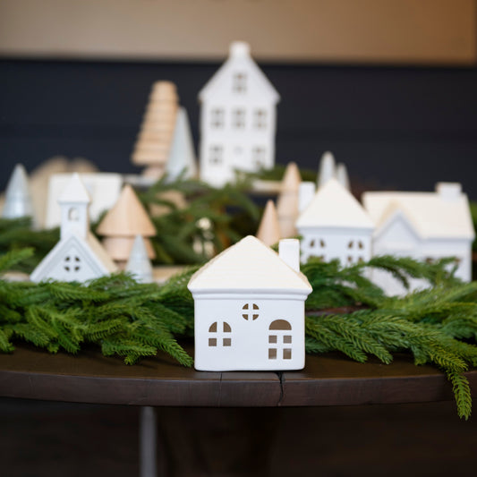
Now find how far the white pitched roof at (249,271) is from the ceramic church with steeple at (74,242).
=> About 22.2 cm
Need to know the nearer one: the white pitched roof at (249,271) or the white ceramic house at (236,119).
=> The white pitched roof
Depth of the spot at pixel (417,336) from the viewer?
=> About 77.3 cm
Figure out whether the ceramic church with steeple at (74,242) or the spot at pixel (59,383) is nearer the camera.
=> The spot at pixel (59,383)
